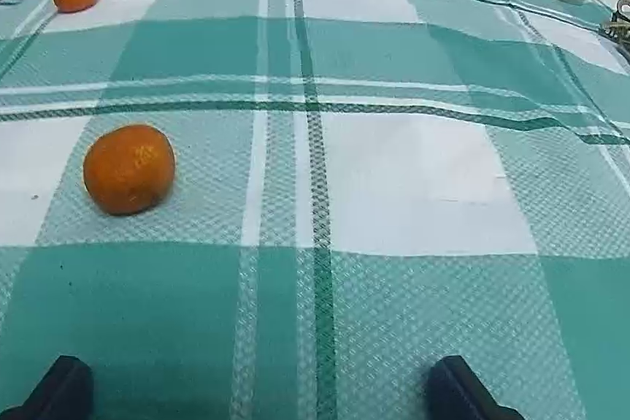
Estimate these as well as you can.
[request] The small orange ball-shaped fruit at (131, 166) width in centimeters?
[reply] 3.1
[request] Of the small orange ball-shaped fruit at (131, 166) and the teal-and-white checked cloth, which lies nearer to the camera?
[reply] small orange ball-shaped fruit
